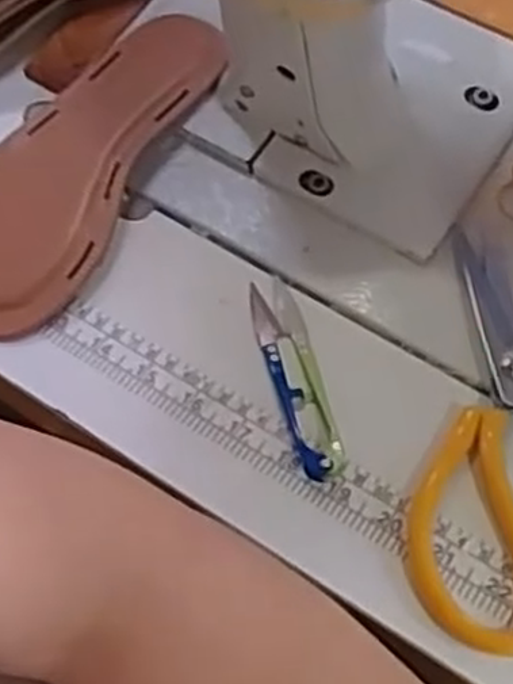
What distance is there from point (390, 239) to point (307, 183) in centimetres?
4.9

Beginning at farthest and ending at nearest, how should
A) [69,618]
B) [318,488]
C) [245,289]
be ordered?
[245,289] > [318,488] > [69,618]

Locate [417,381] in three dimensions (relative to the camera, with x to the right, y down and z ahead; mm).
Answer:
(72, 18, 446)

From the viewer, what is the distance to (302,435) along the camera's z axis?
43.1cm

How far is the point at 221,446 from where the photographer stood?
0.434 meters

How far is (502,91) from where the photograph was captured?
0.499 metres

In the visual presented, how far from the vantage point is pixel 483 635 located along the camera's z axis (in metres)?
0.385

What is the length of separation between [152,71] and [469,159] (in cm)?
16.8

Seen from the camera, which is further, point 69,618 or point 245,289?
point 245,289

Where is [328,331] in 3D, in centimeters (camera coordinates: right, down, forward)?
(3.3, -0.5, 46.1)

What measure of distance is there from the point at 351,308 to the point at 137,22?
0.678 feet

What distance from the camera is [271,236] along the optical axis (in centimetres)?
48.3

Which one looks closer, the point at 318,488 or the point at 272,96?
the point at 318,488

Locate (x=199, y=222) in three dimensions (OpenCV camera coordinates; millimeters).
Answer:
(-28, -58, 491)

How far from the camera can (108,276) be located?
477 mm

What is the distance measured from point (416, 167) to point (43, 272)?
0.603 ft

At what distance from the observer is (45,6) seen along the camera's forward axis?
53.4 centimetres

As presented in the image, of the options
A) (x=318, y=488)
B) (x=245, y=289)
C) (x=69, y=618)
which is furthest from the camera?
(x=245, y=289)

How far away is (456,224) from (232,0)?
0.147m

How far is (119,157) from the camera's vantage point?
49.3 cm

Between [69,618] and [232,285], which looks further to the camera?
[232,285]

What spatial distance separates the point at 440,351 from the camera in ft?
1.475

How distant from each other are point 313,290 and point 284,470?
0.304 feet
